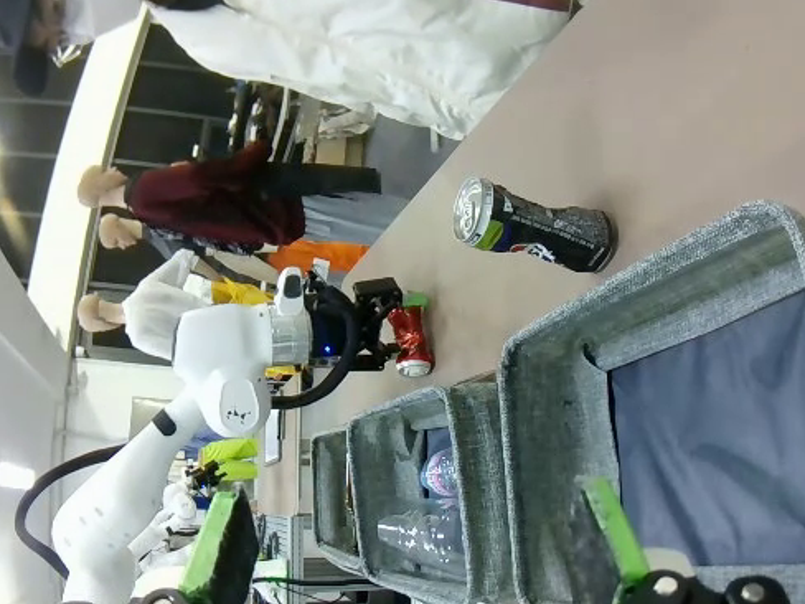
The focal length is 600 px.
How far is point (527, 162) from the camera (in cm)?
62.9
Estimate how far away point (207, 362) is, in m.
0.701
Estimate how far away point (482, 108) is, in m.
0.806
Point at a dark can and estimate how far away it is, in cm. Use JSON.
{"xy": [535, 223], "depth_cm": 46.0}
